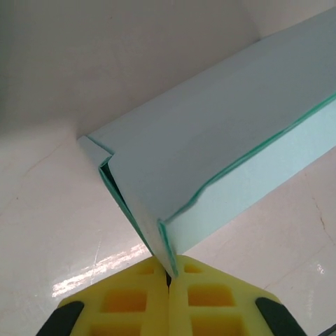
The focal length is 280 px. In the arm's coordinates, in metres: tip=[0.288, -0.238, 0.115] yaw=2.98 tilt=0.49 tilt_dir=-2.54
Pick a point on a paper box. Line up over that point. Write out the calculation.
Paper box: at (242, 140)
Where the gripper would land: (117, 203)
Offset right in the image ≈ 0.012 m
Offset up in the image ≈ 0.045 m
Image right, in the arm's axes = (cos(yaw), sin(yaw)) = (cos(2.98), sin(2.98)) = (-0.987, 0.161)
Image up, in the arm's axes = (-sin(yaw), cos(yaw)) = (-0.161, -0.987)
Move = offset right × image right + offset up × image up = 0.012 × (-0.987, 0.161) + 0.045 × (-0.161, -0.987) = (-0.019, -0.042) m
New position = tip + move = (0.288, -0.238) + (-0.019, -0.042) = (0.269, -0.280) m
Length of the move = √((-0.019)² + (-0.042)²) = 0.046 m
Lined up to begin with (within 0.02 m)? 0.046 ≥ 0.02, so no
